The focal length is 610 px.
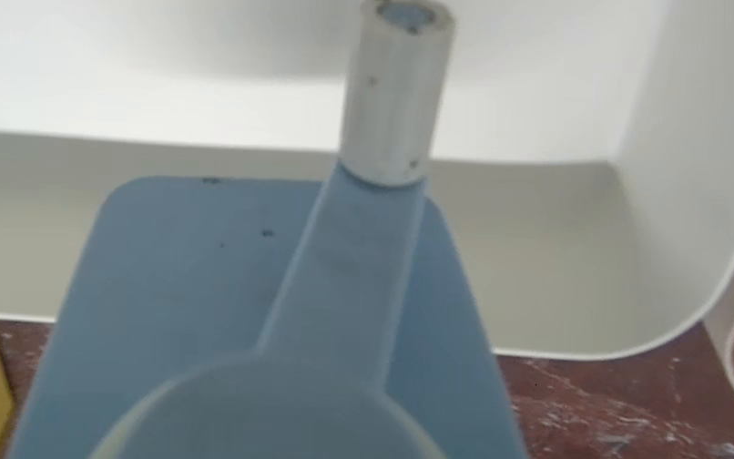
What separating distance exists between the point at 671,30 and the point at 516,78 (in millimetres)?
37

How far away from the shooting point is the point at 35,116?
161mm

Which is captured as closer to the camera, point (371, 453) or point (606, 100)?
point (371, 453)

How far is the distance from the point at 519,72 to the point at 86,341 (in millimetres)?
134

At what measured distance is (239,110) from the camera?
167mm

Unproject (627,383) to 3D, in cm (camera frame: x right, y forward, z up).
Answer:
(8.8, 24.8, -4.7)

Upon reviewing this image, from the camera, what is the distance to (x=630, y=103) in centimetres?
17.9

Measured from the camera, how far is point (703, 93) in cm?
15.8

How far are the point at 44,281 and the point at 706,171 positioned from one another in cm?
16.7

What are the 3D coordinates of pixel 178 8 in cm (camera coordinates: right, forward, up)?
(-4.9, 14.8, 5.3)

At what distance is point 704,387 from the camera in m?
0.253

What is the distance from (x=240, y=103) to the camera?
166 mm

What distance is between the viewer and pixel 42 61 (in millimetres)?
152

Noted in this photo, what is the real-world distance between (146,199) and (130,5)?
0.080 m

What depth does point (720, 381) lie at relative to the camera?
252 millimetres
